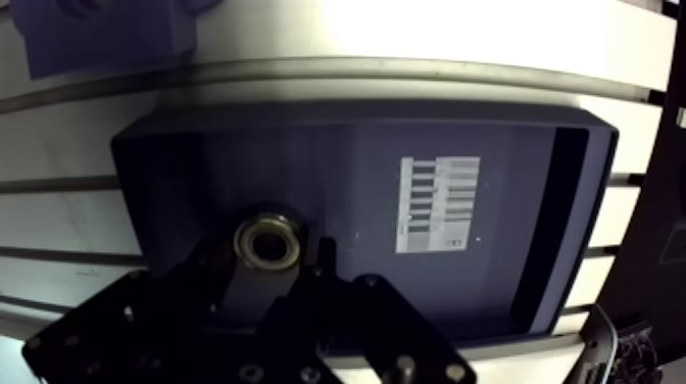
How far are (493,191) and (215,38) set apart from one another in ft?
0.46

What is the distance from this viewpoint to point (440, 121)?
132 mm

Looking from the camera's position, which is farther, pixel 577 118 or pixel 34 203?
pixel 34 203

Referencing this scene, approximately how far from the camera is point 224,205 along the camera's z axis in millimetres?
175

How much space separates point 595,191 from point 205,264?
0.17m

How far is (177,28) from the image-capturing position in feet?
0.40

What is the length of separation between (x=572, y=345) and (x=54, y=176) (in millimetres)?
350

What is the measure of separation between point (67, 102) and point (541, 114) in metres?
0.22

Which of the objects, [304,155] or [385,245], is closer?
[304,155]

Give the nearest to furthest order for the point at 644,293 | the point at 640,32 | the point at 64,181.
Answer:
the point at 640,32, the point at 64,181, the point at 644,293

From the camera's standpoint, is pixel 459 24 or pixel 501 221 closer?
pixel 459 24

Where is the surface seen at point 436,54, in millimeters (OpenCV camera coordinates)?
(40, -61, 149)

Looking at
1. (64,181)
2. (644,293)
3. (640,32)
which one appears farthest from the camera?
(644,293)

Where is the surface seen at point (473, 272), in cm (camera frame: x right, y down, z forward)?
(7.1, 3.7, 19.6)

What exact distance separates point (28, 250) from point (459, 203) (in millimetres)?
270

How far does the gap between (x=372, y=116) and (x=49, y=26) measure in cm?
13.5

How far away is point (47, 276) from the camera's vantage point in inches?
8.23

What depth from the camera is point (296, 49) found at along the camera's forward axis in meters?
0.15

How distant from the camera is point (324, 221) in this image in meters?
0.18

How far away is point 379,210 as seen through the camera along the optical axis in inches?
6.99

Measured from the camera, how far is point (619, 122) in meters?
0.16

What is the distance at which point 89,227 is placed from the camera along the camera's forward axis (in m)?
0.19

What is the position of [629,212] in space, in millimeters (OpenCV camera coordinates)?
(175, 6, 188)
